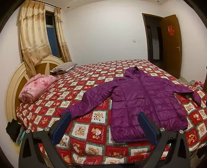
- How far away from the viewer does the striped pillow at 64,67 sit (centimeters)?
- 142.4 centimeters
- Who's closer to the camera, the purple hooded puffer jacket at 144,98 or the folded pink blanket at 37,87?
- the purple hooded puffer jacket
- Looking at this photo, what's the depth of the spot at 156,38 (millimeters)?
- 2968 millimeters
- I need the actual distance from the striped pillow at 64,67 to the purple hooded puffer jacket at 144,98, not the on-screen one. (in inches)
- 59.8 inches
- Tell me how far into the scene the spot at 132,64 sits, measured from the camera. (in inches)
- 47.2 inches
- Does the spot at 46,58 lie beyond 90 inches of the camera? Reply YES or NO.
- NO
